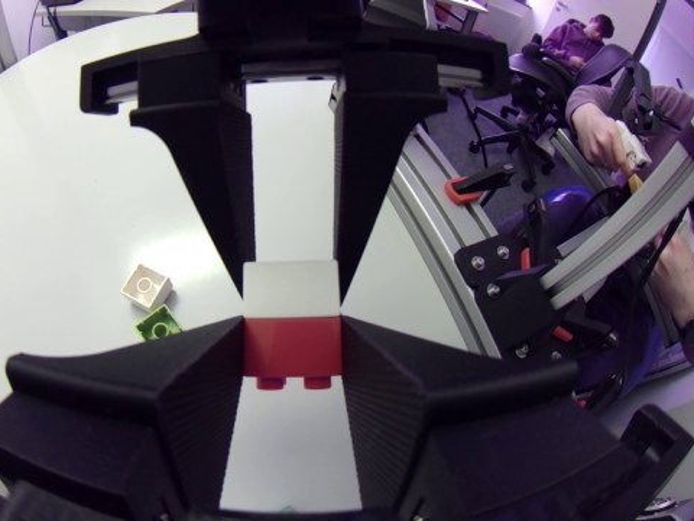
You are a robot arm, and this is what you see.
* **depth separation point <242, 80> to point <343, 430>:** 0.13 m.
* **front-most of point <408, 185>, the red brick at <292, 345>:** The red brick at <292, 345>.
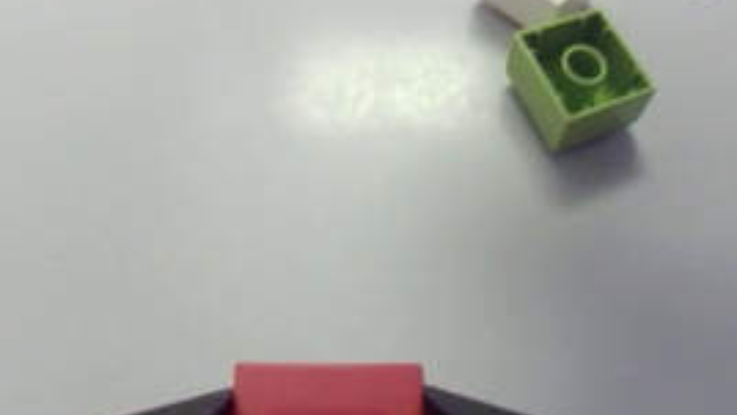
* **front-most of point <565, 402>, point <496, 182>:** Point <565, 402>.
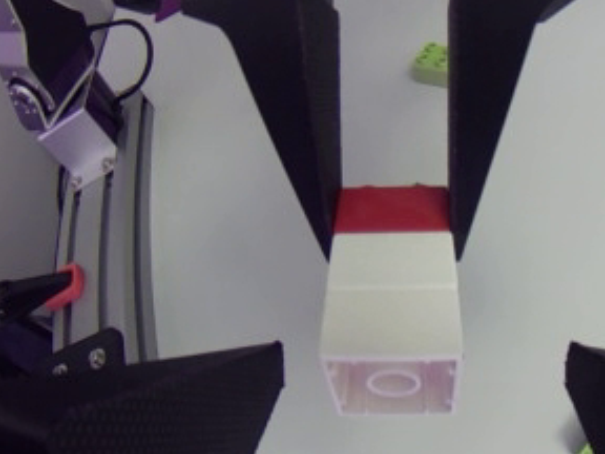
* **front-most of the white brick at <391, 322>, the red brick at <395, 209>:** The white brick.
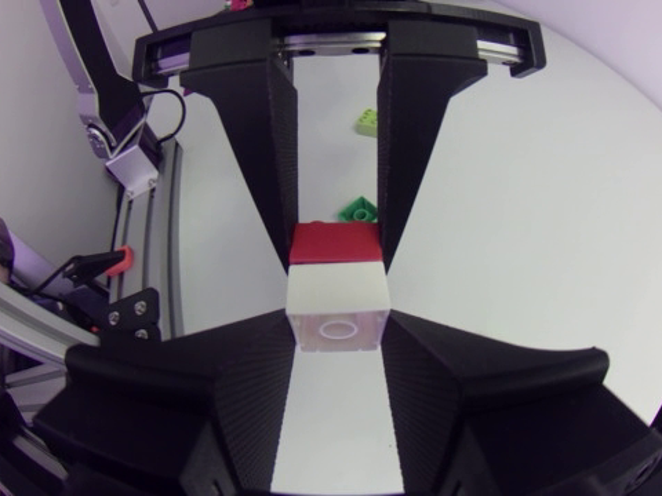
* **front-most of point <491, 75>, the joined white brick at <337, 306>:** The joined white brick at <337, 306>.
